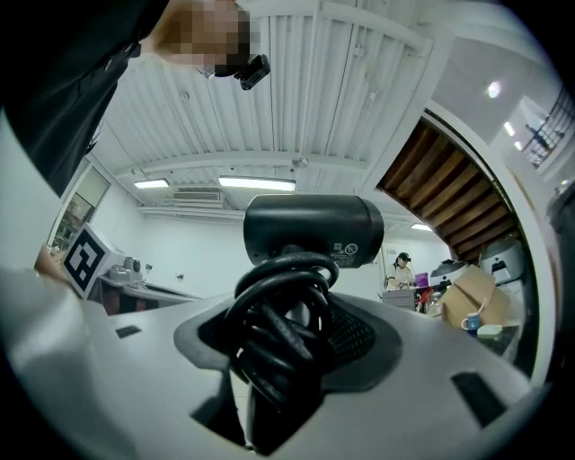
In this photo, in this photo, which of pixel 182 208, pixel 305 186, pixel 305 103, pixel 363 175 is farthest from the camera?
pixel 182 208

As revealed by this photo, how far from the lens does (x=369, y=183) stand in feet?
5.951

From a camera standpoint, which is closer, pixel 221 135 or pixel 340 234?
pixel 340 234

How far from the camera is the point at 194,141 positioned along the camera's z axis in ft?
5.282

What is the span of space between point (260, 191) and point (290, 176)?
740 millimetres

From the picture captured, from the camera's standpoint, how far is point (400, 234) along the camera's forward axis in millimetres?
3059

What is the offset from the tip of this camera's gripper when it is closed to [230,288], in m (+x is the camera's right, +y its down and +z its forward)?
(-1.159, 1.181, 2.355)

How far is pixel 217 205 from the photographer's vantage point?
8.785ft

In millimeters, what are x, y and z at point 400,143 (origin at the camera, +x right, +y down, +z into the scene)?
(1299, -980, 1161)

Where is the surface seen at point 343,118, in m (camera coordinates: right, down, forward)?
(0.644, -1.281, 1.272)

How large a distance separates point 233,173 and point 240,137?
2.448 ft

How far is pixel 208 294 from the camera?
2378mm

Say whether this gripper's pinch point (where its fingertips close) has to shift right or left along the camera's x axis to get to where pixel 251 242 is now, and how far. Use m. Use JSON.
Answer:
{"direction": "left", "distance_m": 0.025}

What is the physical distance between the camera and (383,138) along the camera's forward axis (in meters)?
1.249

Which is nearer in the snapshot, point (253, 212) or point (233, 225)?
point (253, 212)

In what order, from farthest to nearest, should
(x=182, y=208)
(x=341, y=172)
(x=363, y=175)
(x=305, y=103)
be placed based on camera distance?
1. (x=182, y=208)
2. (x=341, y=172)
3. (x=363, y=175)
4. (x=305, y=103)

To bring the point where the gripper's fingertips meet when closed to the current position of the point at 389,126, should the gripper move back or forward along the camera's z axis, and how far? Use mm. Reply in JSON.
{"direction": "forward", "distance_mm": 992}

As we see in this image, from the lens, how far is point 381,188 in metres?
1.931

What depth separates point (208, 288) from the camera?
2418 mm

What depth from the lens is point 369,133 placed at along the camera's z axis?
4.493 feet

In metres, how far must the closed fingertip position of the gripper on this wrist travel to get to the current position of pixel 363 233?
0.087

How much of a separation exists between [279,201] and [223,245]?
306.8 cm

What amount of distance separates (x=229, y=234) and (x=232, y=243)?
0.230 m

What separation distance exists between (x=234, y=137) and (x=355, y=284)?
11.144ft

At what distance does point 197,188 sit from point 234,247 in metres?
1.507

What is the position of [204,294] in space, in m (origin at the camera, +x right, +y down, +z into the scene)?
(-1.736, 1.380, 2.369)

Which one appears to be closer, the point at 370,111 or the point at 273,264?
the point at 273,264
